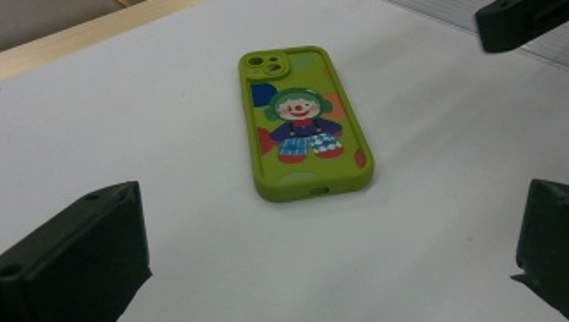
Query: For this photo, is the case at 303,122 or the point at 471,7 closer to the camera?
(1) the case at 303,122
(2) the point at 471,7
Result: (1)
Query: What depth does the camera see the point at 421,60 at?
(1) 7 in
(2) 13 in
(3) 26 in
(4) 3 in
Result: (2)
Query: Measure the point at 539,159 to the case at 303,122, straight line.
(1) 10 in
(2) 6 in
Result: (2)
Query: quick check: the point at 300,233 or the point at 555,227 closer to cam?
(1) the point at 555,227
(2) the point at 300,233
Result: (1)
Query: what depth is the point at 539,159 at
(1) 6 in
(2) 10 in
(3) 3 in
Result: (2)
Query: Depth estimate for the point at 134,169, please.
(1) 20 in
(2) 5 in
(3) 40 in
(4) 10 in
Result: (4)
Query: What is the depth value of the point at 108,307?
(1) 7 in
(2) 3 in
(3) 5 in
Result: (2)
Query: how far the point at 421,60 from the point at 134,169
(1) 5 in
(2) 10 in
Result: (2)
